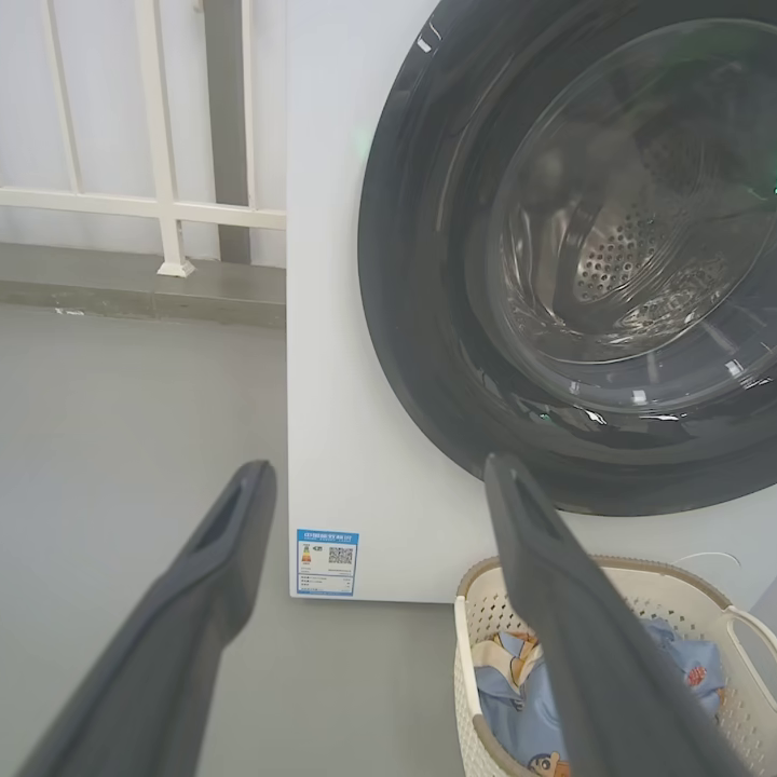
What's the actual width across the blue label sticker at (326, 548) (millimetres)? 60 mm, roughly.
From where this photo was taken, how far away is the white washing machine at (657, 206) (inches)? I'd say 16.7 in.
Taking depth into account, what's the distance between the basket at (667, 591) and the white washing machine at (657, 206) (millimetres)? It's about 385 mm.
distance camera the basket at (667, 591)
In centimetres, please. About 54.1 cm.
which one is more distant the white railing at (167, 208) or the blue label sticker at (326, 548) That's the white railing.
